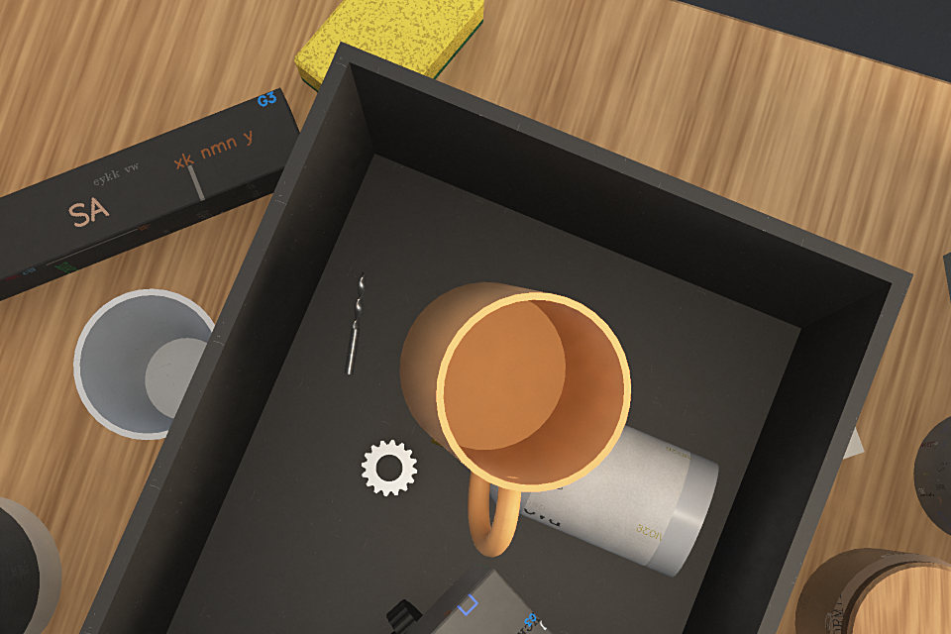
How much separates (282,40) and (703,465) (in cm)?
32.1

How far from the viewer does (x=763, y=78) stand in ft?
2.595

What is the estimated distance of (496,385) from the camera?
0.693m

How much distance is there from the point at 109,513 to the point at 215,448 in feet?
0.391

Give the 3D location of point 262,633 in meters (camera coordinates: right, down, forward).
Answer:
(-0.110, 0.163, 0.751)

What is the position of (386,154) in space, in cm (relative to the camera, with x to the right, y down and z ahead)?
(-4.7, -8.6, 77.0)

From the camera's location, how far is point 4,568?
0.667 meters

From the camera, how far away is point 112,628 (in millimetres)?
612

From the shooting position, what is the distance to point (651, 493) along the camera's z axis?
2.296ft

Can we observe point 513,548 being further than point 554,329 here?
Yes

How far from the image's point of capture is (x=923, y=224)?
782 mm

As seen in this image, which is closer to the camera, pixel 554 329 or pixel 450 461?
pixel 554 329

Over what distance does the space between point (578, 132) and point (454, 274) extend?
103mm

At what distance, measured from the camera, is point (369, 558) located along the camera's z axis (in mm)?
756

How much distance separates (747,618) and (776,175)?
0.268 m

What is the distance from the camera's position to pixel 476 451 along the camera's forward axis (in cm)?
68.7

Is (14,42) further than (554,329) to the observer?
Yes

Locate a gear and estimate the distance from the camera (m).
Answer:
(375, 460), 0.749 m
